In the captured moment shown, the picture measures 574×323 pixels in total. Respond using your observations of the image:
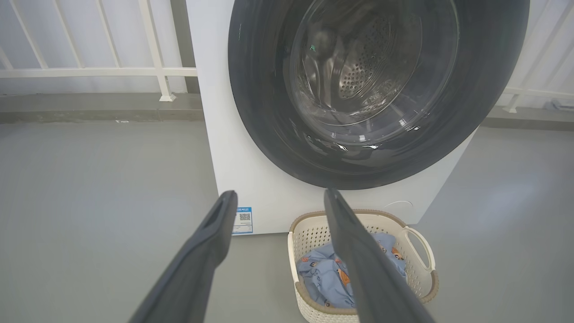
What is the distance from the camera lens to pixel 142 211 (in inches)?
26.53

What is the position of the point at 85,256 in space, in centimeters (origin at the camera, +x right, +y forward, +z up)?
(-51.1, 54.6, -25.0)

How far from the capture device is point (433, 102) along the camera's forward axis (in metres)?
0.419

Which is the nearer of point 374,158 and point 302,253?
point 374,158

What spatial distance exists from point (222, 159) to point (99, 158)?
30.24 inches

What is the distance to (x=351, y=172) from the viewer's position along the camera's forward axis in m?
0.466

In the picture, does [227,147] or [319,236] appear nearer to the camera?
[227,147]

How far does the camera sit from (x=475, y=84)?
0.380m

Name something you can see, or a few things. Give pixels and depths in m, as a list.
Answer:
- blue label sticker [244, 220]: 0.569 m
- white railing [89, 71]: 1.082 m

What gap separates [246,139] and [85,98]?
128.4 cm

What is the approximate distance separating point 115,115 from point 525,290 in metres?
1.662

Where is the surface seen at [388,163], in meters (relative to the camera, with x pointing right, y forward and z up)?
(0.211, 0.461, -0.012)

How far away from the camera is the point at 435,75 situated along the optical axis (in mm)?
414

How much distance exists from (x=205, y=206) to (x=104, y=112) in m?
0.841

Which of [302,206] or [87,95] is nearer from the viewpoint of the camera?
[302,206]

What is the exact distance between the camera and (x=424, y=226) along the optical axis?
693 millimetres

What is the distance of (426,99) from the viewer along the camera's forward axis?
1.424 feet

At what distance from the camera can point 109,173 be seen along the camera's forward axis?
81.2cm
